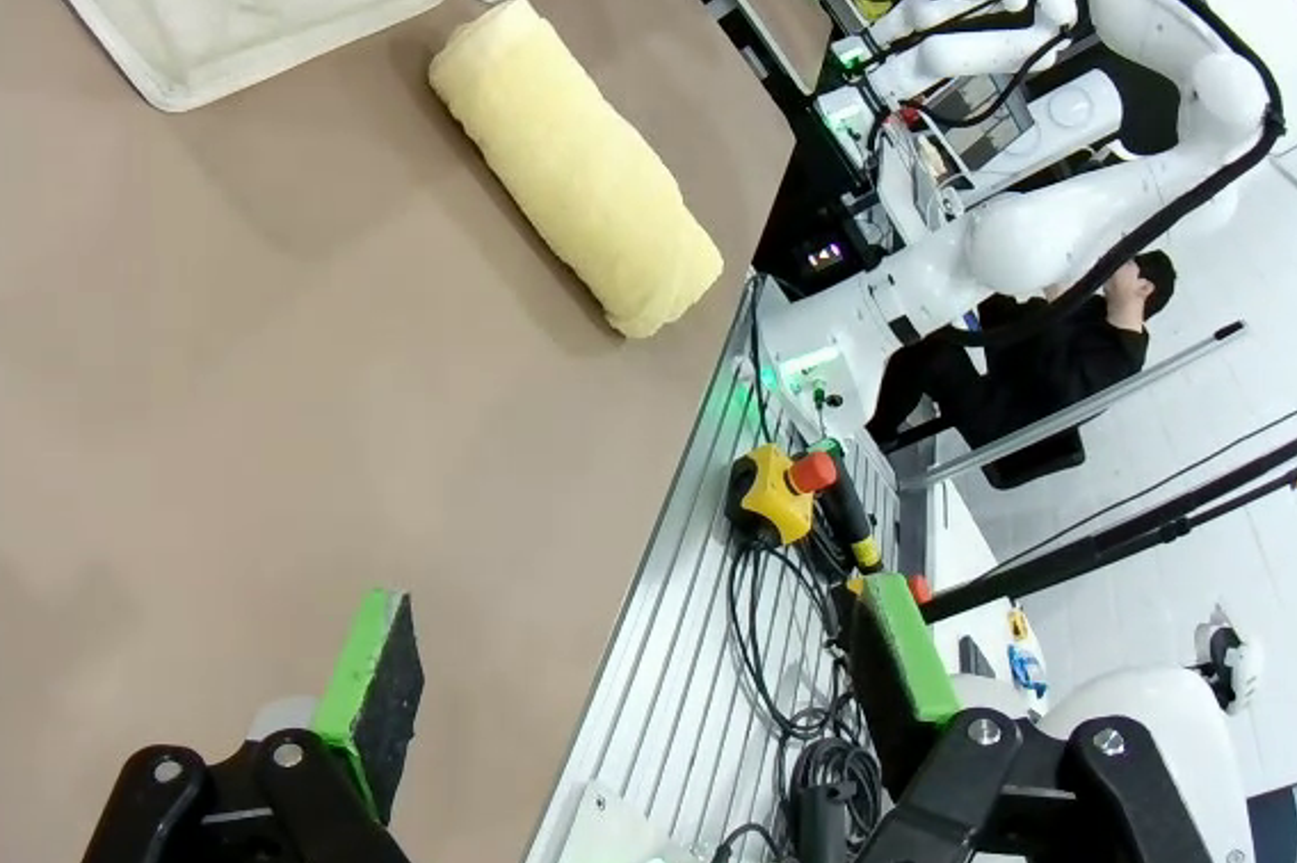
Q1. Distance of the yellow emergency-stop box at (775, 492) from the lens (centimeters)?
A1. approximately 80.4 cm

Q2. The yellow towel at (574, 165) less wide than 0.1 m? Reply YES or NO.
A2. YES

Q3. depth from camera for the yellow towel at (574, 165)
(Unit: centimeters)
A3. approximately 45.6 cm

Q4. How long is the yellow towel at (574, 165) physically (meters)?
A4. approximately 0.211 m

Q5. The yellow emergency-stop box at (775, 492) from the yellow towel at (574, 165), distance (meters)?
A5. approximately 0.453 m

